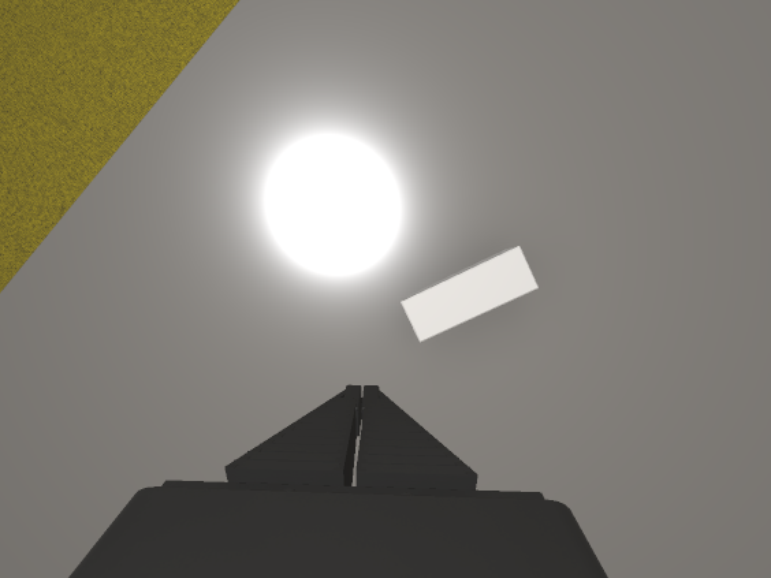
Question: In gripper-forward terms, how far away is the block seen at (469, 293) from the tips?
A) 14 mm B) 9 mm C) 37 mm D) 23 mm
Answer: C

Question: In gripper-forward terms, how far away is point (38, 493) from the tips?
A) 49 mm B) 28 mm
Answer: B

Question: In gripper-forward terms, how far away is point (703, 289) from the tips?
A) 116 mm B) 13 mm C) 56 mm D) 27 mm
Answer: C

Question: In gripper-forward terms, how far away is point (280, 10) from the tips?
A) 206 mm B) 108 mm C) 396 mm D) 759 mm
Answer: B

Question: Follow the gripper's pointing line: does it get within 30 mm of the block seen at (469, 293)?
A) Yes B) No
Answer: B

